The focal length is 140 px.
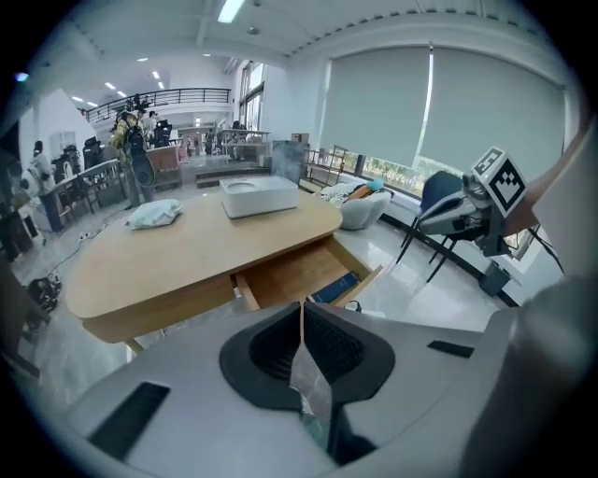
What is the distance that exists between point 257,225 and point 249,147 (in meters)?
4.102

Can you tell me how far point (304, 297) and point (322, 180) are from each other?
242.3 centimetres

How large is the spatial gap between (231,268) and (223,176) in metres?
2.803

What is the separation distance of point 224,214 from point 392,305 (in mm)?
987

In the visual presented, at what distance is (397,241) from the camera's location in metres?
1.384

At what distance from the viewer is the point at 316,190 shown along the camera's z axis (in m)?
2.198

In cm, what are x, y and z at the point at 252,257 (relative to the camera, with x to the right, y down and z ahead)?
(-10.3, 4.5, 30.1)

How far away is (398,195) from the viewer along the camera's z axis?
1.533m

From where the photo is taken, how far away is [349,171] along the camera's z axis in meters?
2.284

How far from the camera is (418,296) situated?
2.527 ft

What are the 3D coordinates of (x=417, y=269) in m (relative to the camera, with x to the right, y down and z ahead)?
(1.034, 0.288, 1.014)

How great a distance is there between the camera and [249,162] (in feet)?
10.578

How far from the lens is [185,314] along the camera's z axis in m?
0.259

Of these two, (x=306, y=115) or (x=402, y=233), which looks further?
(x=306, y=115)

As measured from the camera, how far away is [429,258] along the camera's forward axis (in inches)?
46.33

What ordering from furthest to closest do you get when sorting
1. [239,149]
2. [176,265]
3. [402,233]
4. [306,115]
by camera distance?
1. [239,149]
2. [306,115]
3. [402,233]
4. [176,265]

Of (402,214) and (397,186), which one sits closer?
(402,214)

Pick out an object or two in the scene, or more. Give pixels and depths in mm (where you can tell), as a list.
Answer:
- open drawer (299, 274): 419 mm
- white box (259, 195): 432 mm
- crumpled cloth (155, 215)
